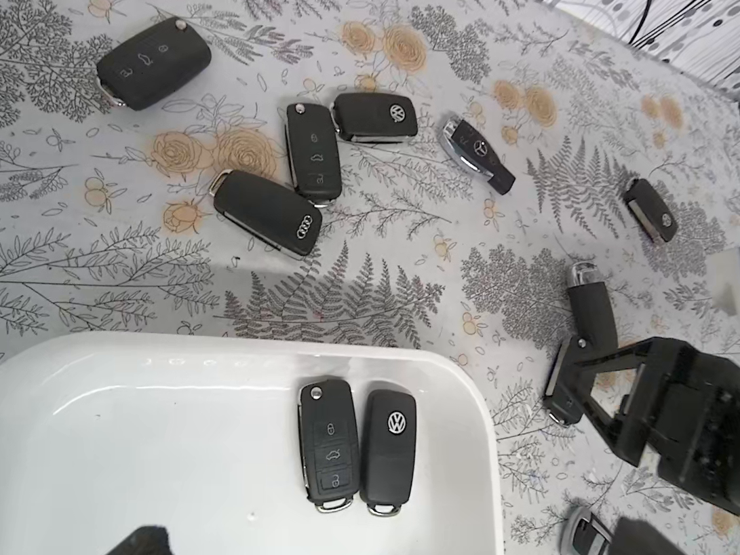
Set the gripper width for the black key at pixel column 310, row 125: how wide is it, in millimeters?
33 millimeters.
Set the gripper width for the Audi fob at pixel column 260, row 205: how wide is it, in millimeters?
34 millimeters.
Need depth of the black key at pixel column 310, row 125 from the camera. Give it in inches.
12.3 inches.
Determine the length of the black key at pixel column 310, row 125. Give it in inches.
2.7 inches.
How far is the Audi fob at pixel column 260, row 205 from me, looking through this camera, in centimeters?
28.3 centimeters.
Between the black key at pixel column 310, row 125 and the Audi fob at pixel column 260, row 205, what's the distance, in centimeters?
6.8 centimeters.
